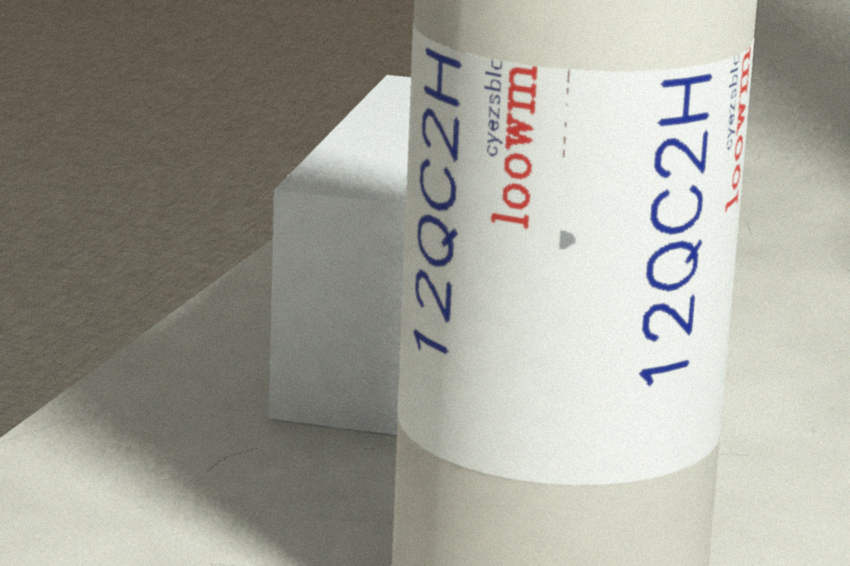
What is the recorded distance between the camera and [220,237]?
2.714m

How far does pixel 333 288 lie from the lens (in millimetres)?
566

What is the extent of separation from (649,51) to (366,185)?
14.4 cm

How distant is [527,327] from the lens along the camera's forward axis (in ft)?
1.466

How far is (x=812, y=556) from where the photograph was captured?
1.722 feet

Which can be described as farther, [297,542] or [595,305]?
[297,542]

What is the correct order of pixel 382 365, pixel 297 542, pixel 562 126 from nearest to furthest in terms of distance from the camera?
1. pixel 562 126
2. pixel 297 542
3. pixel 382 365

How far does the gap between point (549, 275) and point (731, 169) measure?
0.038 m

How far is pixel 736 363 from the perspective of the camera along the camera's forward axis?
625mm

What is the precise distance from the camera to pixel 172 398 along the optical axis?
1.937 ft

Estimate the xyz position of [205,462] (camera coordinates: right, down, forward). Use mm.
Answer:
(-47, 39, 557)

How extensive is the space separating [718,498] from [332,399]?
0.088m

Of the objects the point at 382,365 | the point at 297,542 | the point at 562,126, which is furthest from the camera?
the point at 382,365

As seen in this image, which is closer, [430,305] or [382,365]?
[430,305]

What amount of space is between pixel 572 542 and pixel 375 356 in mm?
119

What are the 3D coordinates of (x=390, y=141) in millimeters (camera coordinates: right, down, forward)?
(-8, -33, 597)

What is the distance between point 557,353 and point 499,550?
0.130ft

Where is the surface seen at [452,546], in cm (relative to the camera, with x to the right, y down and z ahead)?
(0.5, 4.8, 46.7)

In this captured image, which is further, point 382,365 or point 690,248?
point 382,365

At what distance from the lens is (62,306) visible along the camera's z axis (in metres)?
2.500

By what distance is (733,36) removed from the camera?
1.448 feet

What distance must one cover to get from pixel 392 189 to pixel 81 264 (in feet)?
6.827

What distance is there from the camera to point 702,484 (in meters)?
0.472
